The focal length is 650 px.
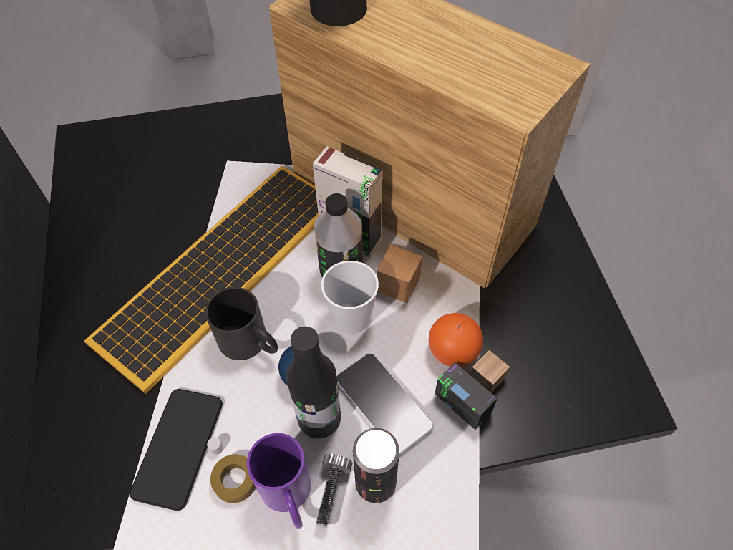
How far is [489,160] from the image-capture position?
805mm

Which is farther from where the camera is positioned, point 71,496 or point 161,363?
point 161,363

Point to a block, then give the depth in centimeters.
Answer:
(399, 273), 95.8 centimeters

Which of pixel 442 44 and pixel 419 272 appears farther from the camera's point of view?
pixel 419 272

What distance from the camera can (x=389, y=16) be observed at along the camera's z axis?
86.3cm

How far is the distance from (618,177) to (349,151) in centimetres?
141.8

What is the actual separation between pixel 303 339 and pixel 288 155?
554mm

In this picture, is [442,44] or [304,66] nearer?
[442,44]

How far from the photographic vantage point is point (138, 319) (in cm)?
96.7

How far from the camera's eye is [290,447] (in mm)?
806

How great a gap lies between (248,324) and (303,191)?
0.31 metres

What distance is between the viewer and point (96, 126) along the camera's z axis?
1219 mm

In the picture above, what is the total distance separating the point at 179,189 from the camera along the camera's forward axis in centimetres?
113.1

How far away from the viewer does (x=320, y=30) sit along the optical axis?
84.7 cm

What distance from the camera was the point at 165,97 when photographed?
7.711 feet

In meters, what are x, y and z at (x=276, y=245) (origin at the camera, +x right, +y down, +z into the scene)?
(-0.143, -0.047, 1.039)

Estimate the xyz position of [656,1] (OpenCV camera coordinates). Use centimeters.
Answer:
(117.6, -110.6, 263.6)

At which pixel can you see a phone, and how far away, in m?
[384,401], 0.900 m

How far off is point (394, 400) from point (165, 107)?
1781 millimetres
